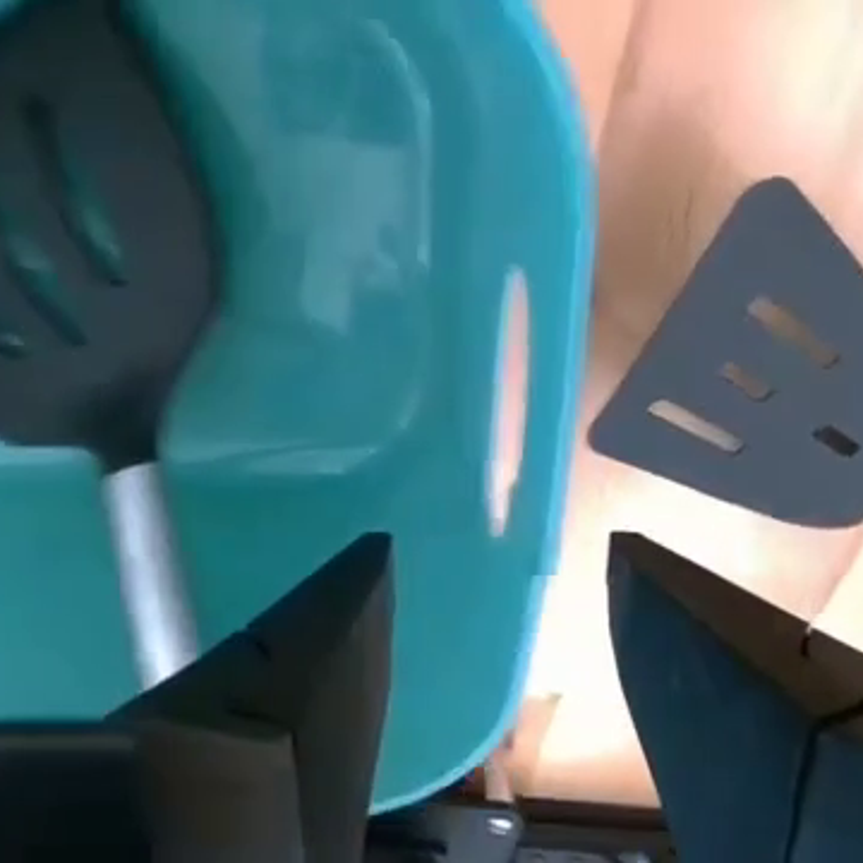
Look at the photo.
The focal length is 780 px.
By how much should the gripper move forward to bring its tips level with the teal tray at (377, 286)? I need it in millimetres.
141 mm or so.
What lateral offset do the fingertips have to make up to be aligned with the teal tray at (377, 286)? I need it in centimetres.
It comes to 2.7 cm left.
